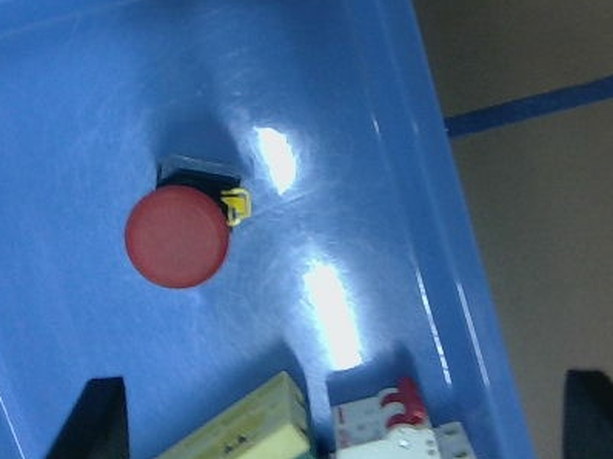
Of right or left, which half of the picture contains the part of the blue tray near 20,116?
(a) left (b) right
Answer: (a) left
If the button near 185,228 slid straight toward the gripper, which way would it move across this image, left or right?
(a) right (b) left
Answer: (a) right
